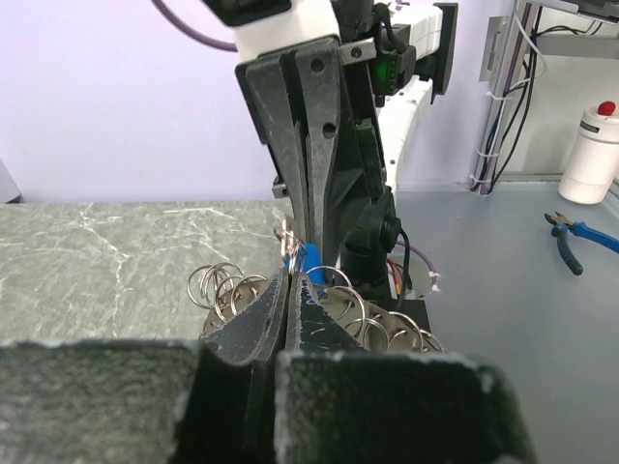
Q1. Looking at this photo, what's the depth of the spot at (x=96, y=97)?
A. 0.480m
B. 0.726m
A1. B

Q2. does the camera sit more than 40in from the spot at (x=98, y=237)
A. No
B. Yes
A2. A

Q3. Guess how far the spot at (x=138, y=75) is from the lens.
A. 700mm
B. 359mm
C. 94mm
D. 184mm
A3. A

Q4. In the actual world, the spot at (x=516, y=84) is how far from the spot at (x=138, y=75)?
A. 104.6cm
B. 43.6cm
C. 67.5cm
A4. C

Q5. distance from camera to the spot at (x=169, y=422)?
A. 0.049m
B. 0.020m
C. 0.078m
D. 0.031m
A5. D

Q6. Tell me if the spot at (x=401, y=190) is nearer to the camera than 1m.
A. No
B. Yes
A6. B

